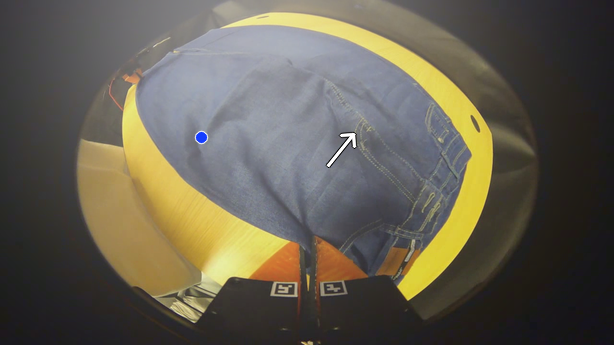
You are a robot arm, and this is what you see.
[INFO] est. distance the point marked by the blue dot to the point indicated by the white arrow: 6.4 inches
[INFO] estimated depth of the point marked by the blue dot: 5.4 inches
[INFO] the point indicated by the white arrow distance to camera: 5.6 inches
